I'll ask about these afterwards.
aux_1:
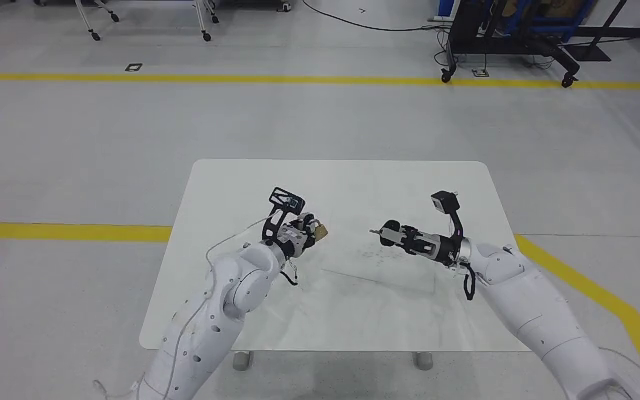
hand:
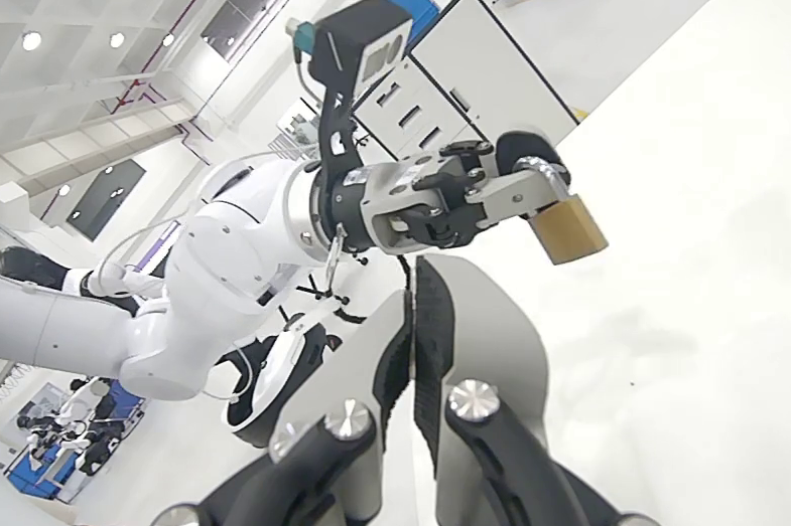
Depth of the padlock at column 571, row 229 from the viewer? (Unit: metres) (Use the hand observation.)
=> 0.260
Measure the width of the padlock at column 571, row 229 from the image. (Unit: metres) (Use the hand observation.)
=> 0.029
